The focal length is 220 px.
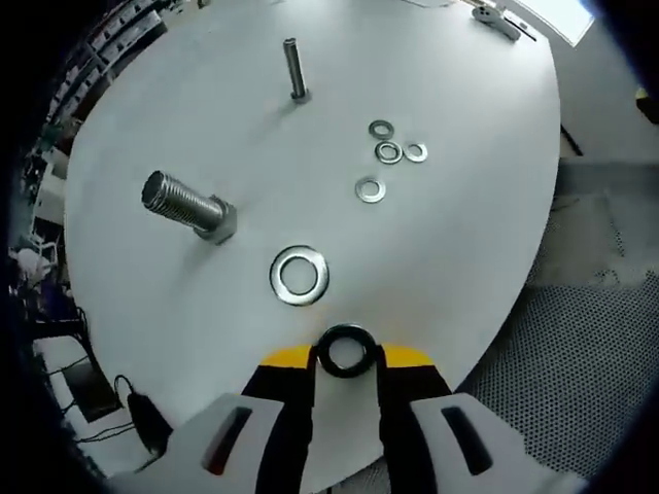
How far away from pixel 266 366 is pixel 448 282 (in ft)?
0.381

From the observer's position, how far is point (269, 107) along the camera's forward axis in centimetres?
14.8

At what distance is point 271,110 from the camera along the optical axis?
0.482ft

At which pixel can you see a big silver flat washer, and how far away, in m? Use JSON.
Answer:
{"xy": [300, 275], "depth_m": 0.129}

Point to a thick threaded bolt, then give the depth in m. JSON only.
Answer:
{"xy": [187, 206], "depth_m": 0.088}

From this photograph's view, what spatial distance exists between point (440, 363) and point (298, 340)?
95 millimetres

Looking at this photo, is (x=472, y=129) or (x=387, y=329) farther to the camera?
(x=472, y=129)

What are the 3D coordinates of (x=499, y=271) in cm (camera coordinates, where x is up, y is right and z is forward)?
(-1.6, 11.6, 12.9)

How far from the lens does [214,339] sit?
0.123 metres

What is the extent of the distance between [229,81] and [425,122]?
0.203 metres

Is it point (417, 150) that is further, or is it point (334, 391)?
point (417, 150)

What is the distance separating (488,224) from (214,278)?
19.8cm

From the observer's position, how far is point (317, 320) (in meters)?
0.126

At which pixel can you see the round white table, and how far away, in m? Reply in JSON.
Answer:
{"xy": [206, 93], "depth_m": 0.154}

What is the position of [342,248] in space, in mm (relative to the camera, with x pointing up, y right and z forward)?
(0, 0, 131)

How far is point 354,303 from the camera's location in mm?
127

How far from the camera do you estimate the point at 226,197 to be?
13.6 cm

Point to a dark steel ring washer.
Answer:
(345, 350)

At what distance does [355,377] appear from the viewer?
0.120 meters

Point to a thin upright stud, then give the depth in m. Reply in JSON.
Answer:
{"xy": [296, 70], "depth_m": 0.116}

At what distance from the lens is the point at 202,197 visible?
10.4 centimetres

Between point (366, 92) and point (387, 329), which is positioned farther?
point (366, 92)
